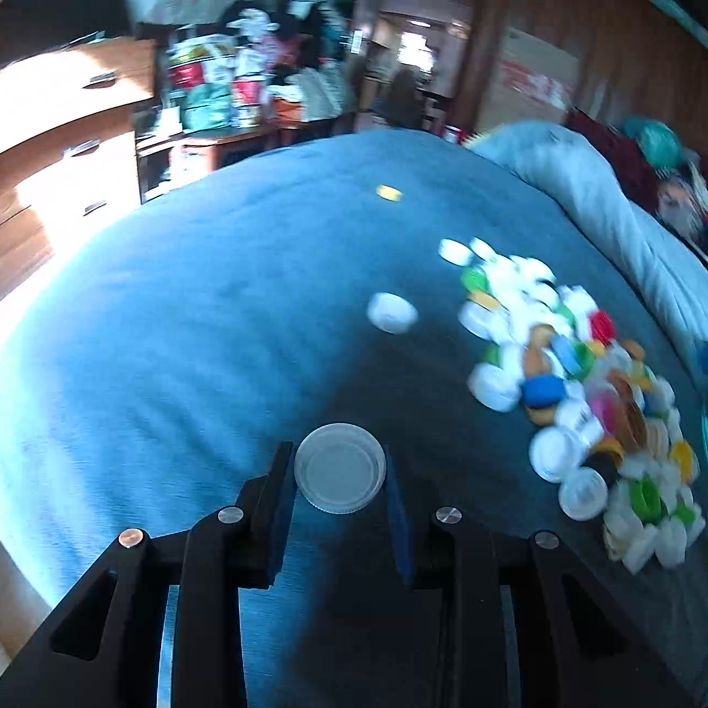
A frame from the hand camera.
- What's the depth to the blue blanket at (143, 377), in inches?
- 6.3 in
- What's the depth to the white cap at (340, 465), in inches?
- 4.4 in
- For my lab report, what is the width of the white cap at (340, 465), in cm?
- 3.1 cm
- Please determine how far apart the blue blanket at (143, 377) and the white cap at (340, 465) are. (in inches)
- 4.7 in
